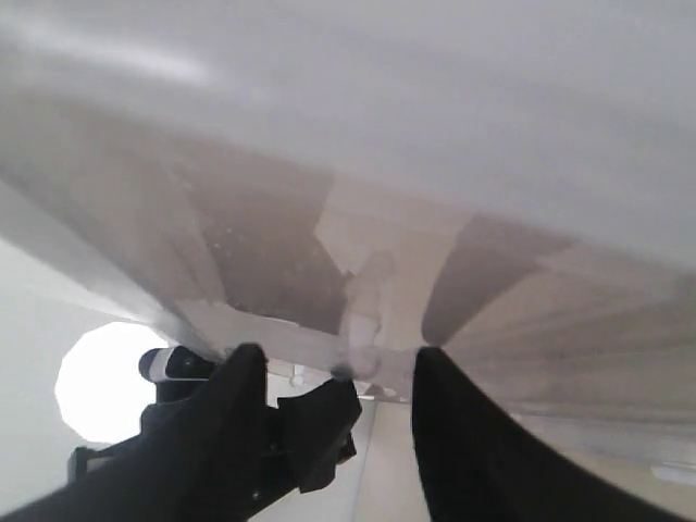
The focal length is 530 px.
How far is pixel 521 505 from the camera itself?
62 millimetres

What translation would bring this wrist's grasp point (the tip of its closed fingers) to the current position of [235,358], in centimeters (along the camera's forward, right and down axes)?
(-1.4, -2.1, -0.8)

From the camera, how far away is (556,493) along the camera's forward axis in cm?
6.5

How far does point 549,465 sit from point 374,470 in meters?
0.782

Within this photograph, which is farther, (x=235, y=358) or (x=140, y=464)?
(x=235, y=358)

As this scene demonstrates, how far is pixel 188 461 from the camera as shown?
72mm

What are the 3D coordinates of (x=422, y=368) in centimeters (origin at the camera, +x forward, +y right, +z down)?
(10.7, 1.5, 2.6)

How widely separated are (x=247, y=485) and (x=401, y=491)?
0.618m

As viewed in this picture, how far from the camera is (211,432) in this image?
80 mm

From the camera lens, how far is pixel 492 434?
81 millimetres

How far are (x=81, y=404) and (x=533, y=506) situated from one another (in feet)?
2.965

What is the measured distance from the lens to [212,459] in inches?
2.93

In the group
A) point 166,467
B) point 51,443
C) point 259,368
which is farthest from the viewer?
point 51,443

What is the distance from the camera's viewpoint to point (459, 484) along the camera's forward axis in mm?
83

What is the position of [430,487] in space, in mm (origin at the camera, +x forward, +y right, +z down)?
(103, 16, 48)

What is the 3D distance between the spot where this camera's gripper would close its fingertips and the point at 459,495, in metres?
0.042

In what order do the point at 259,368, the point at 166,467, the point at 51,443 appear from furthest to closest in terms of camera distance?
the point at 51,443 > the point at 259,368 > the point at 166,467

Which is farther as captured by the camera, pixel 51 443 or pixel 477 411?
pixel 51 443

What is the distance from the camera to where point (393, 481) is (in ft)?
2.278

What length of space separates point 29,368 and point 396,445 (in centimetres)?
57.2

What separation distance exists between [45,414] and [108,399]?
9.2cm

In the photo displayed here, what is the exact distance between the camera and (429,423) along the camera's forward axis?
0.103m

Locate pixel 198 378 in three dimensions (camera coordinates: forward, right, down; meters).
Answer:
(0.327, -0.090, 0.086)

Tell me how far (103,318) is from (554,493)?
911mm

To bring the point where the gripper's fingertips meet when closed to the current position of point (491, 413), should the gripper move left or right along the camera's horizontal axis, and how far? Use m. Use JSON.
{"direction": "right", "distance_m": 0.024}

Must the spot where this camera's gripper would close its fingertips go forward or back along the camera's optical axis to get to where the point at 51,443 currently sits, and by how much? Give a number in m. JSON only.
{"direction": "forward", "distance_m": 0.687}
